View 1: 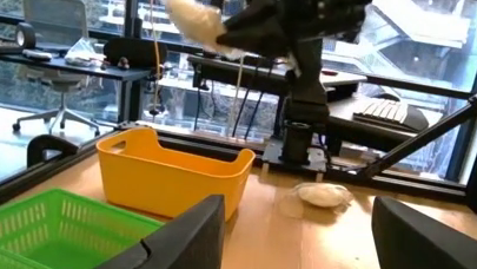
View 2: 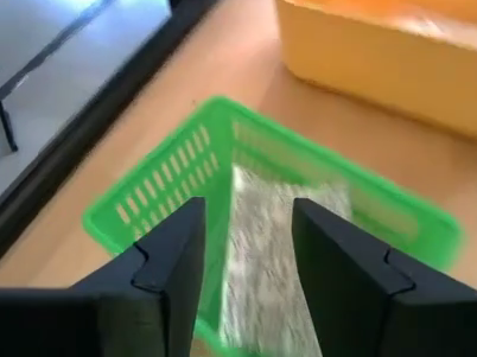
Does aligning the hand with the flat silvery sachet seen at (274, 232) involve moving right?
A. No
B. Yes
B. Yes

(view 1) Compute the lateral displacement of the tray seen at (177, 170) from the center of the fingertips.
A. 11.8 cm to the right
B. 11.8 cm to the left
B. 11.8 cm to the left

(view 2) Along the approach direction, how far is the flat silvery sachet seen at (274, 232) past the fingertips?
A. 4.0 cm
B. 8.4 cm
B. 8.4 cm

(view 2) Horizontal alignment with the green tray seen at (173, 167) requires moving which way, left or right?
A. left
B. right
A. left

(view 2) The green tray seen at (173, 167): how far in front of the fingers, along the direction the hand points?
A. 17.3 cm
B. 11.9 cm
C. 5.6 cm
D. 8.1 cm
B. 11.9 cm

